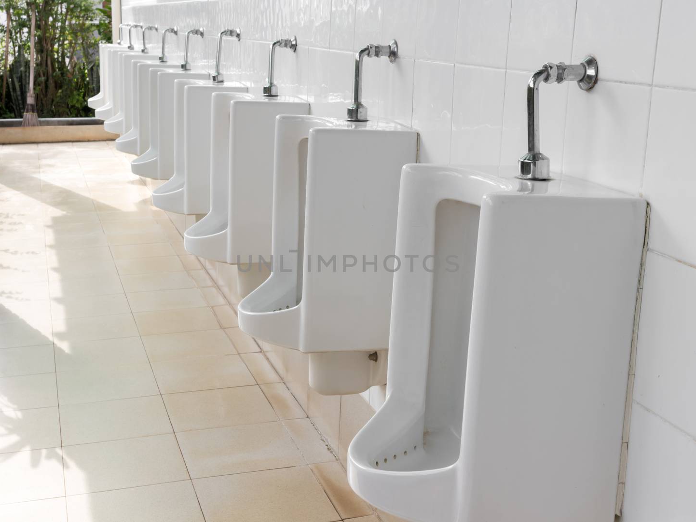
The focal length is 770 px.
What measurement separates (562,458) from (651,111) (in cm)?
49

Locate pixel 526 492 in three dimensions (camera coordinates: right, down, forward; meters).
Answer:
(0.25, 0.32, 1.06)

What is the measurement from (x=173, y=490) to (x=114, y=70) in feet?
12.5

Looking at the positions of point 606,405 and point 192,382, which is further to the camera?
point 192,382

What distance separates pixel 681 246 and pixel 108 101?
532 centimetres

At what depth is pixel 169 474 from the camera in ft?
7.20

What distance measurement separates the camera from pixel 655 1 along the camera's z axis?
1.01 meters

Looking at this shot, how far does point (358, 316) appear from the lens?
5.61 ft

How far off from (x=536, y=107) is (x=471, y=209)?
0.24m

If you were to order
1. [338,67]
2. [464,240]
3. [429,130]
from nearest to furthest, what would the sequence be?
[464,240]
[429,130]
[338,67]

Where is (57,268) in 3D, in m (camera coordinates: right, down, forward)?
(-1.53, 0.04, 4.03)

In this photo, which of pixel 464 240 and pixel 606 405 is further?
pixel 464 240

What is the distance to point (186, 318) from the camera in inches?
136

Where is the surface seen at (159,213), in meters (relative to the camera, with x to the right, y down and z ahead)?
(-1.28, -0.32, 5.22)

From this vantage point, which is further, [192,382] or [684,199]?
[192,382]

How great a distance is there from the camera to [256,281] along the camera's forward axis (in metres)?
2.50

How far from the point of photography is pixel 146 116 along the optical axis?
12.7 ft

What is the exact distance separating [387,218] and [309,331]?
11.8 inches

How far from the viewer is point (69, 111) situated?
337 inches

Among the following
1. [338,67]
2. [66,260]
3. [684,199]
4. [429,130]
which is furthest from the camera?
[66,260]

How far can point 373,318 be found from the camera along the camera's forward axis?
1.73m

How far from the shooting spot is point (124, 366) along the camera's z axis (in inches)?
115

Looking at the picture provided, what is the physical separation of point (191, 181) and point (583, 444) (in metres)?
1.93
